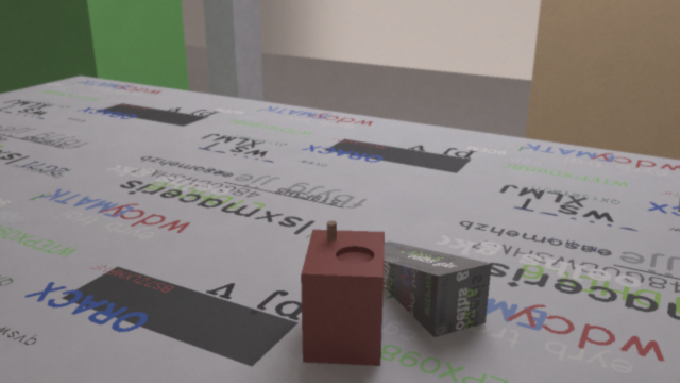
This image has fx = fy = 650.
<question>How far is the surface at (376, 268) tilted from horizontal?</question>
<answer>0 deg</answer>
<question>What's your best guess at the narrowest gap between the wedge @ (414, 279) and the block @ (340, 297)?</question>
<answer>1.7cm</answer>
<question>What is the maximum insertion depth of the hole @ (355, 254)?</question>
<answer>0.4cm</answer>
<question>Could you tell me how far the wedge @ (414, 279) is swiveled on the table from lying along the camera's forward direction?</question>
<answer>24 deg</answer>
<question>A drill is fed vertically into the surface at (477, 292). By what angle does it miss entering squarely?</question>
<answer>90 deg</answer>
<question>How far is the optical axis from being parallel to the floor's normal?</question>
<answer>68 deg</answer>
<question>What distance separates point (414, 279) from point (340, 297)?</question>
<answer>7.8cm</answer>
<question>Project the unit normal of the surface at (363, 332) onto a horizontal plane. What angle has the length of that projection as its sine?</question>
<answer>90 deg</answer>
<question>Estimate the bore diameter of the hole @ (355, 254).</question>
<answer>2.5cm</answer>
